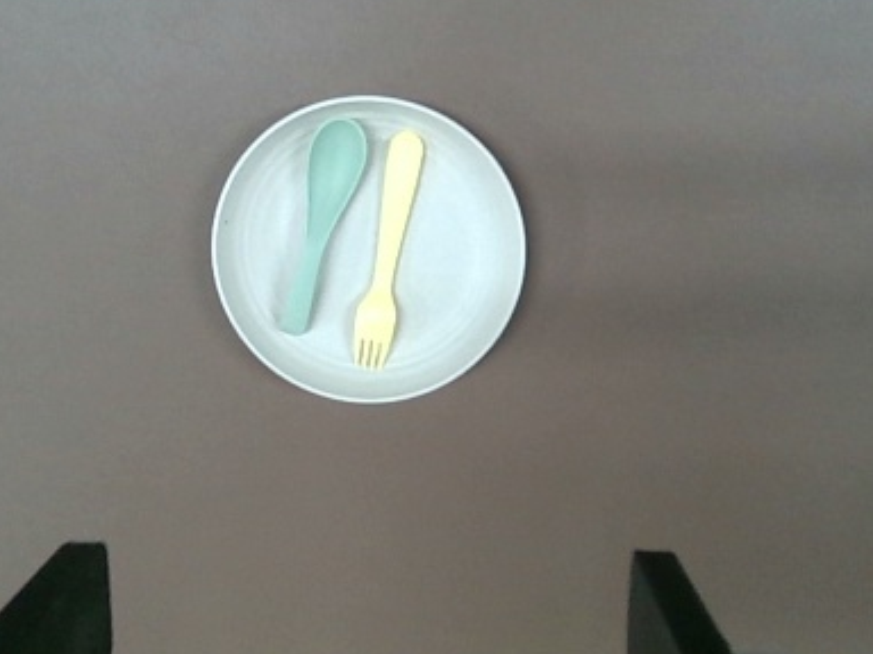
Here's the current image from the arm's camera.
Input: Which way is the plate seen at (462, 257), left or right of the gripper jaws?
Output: It's right for the plate seen at (462, 257).
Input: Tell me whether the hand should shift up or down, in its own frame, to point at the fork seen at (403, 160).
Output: Move the gripper up.
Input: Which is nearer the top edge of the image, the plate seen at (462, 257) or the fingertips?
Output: The plate seen at (462, 257) is nearer the top of the image than the fingertips.
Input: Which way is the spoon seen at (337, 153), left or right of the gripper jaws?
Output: It's left for the spoon seen at (337, 153).
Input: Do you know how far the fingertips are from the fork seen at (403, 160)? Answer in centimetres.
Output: 41.6 centimetres in a straight line.
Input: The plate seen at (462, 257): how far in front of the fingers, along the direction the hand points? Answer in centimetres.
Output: Around 42.2 centimetres forward.
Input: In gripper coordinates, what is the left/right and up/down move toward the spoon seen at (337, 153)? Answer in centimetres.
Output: It's 4.7 centimetres left and 9.9 centimetres up.
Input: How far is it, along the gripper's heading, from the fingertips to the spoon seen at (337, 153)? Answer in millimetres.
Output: About 398 millimetres.
